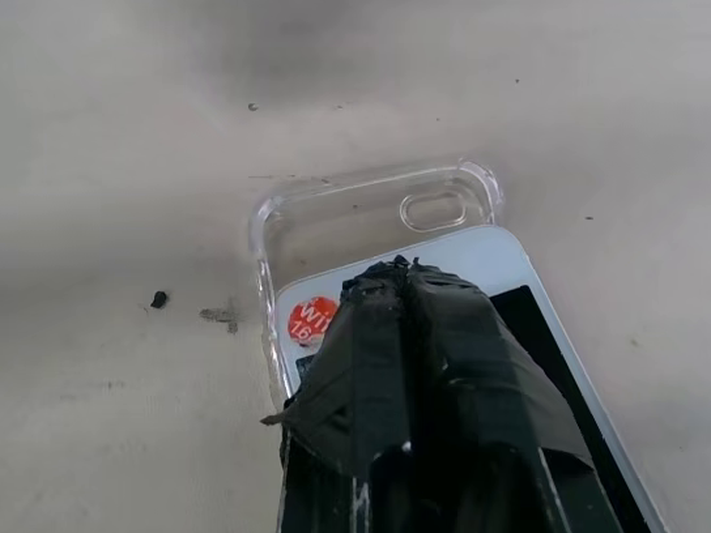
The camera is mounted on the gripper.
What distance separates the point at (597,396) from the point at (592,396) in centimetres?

0.9 cm

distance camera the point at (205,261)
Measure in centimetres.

9.7 cm

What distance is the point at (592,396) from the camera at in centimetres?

10.3 cm

